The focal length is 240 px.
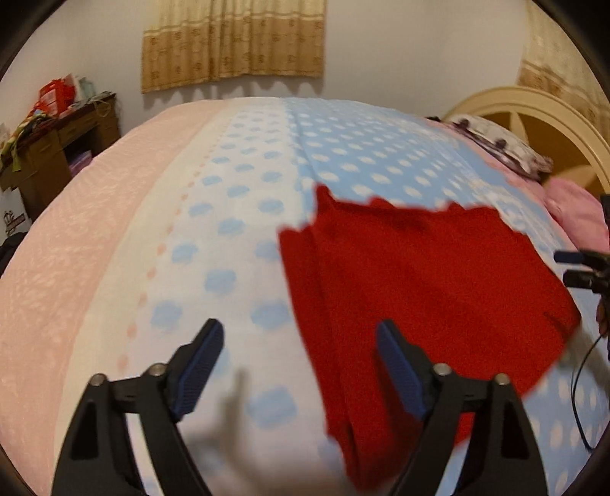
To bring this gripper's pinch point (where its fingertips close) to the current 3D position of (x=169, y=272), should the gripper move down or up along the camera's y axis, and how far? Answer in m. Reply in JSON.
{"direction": "up", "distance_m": 0.024}

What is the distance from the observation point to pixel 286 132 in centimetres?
46.6

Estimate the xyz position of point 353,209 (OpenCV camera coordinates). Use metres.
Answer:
(0.061, -0.056, 0.247)

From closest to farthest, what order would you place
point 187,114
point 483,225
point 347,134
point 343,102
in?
point 483,225, point 347,134, point 187,114, point 343,102

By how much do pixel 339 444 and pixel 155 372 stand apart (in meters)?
0.115

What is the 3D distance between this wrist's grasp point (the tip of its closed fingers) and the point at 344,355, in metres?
0.038

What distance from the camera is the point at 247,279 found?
0.656 feet

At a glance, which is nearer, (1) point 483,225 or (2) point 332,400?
(2) point 332,400

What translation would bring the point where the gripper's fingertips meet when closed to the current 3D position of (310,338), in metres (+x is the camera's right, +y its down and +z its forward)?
(0.009, 0.019, 0.024)

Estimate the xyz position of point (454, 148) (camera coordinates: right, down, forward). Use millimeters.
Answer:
(520, -372, 583)

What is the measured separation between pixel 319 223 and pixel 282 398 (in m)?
0.151

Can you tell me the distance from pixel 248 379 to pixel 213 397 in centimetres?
2.8

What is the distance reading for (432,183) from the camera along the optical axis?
36.1 cm

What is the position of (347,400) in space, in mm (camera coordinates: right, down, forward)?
(29, 82, 117)

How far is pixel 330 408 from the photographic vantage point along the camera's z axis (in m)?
0.120

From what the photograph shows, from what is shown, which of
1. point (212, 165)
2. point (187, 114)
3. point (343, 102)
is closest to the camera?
point (212, 165)

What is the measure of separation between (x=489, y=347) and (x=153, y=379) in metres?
0.215

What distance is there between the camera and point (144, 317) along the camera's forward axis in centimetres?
16.2

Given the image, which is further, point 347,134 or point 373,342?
point 347,134

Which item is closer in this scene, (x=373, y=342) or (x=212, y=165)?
(x=373, y=342)

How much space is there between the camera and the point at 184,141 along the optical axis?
1.421 ft

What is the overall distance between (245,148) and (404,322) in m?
0.401

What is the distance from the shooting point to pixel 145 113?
1.406 meters

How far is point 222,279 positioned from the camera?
197 mm

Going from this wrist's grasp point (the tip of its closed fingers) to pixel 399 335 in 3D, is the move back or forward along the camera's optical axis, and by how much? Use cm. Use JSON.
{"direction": "back", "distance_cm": 3.9}

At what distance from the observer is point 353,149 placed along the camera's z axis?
43.1cm

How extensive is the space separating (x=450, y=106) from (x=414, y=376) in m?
2.025
